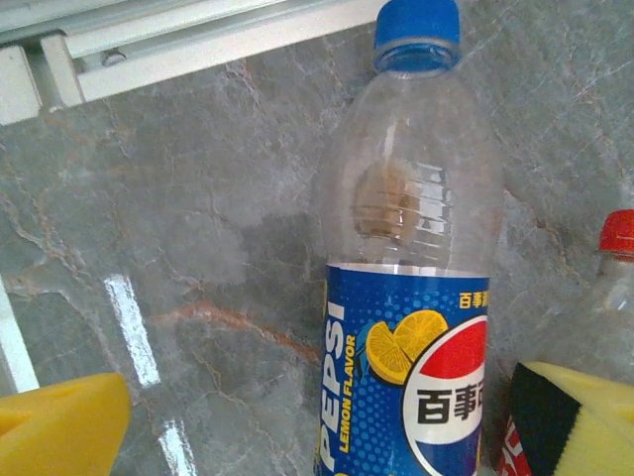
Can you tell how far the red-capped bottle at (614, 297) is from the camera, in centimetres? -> Roughly 16 cm.
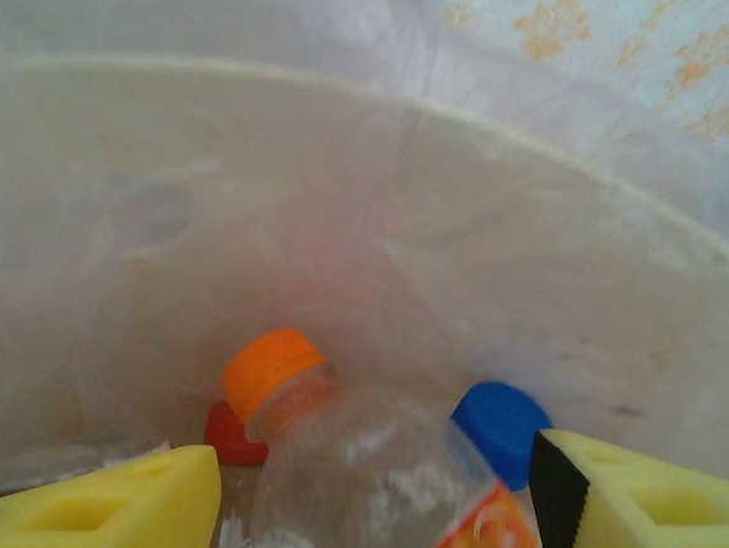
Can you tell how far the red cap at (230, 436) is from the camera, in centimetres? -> Roughly 20 cm.
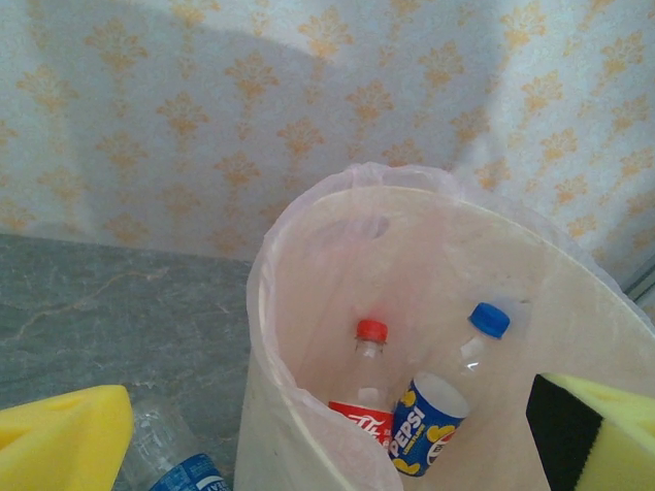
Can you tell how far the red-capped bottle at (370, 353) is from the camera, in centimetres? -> Roughly 39 cm.
